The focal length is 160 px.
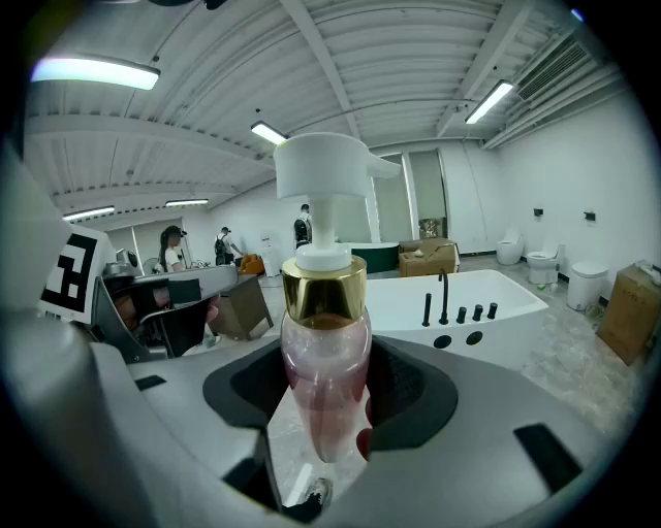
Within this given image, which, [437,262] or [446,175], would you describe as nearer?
[437,262]

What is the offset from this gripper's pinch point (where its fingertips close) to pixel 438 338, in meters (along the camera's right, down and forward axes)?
(0.584, 0.364, 0.586)

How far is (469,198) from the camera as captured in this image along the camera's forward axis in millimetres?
2531

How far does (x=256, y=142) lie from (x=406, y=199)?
10.181ft

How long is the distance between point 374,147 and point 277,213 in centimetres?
283.7

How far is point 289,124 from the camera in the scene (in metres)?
1.850

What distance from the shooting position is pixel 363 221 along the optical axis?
350.7 centimetres

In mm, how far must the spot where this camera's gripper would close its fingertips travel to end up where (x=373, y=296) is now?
1172

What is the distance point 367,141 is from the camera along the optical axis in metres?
2.656

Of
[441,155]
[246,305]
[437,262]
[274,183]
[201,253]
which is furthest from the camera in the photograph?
[201,253]

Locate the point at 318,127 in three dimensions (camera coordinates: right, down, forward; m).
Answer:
(-0.207, -2.205, 2.084)

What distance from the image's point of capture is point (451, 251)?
1.871 m

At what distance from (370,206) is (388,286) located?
251.3 centimetres

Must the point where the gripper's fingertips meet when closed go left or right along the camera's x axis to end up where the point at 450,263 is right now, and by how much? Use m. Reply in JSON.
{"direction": "right", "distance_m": 1.695}

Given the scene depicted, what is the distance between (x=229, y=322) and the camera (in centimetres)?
144.6

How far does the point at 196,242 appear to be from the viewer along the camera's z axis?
14.208 ft

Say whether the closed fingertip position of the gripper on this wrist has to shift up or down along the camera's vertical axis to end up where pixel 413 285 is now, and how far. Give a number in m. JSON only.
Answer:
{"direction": "down", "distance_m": 0.148}

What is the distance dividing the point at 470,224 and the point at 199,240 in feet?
25.418

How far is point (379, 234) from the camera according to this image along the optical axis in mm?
3412

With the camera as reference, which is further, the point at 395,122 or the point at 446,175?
the point at 446,175

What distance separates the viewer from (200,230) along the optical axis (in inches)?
174.47

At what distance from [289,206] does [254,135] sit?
1.964 metres

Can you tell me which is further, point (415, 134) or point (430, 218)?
point (430, 218)

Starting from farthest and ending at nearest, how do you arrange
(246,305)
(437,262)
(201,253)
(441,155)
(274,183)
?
(201,253) → (274,183) → (441,155) → (437,262) → (246,305)

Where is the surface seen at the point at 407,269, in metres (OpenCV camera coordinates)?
(1.092, 0.116, 2.103)

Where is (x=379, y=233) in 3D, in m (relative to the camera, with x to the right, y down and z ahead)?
(1.092, -0.636, 3.411)

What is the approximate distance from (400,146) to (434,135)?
748 mm
